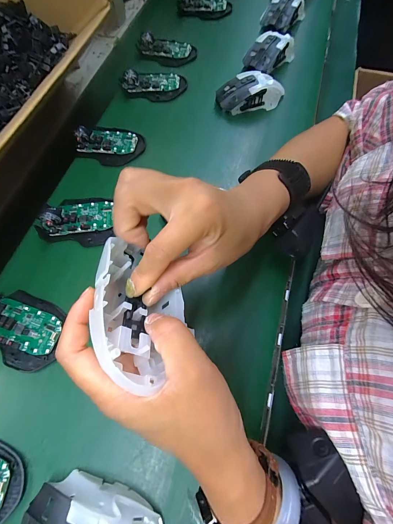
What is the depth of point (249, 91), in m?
0.419
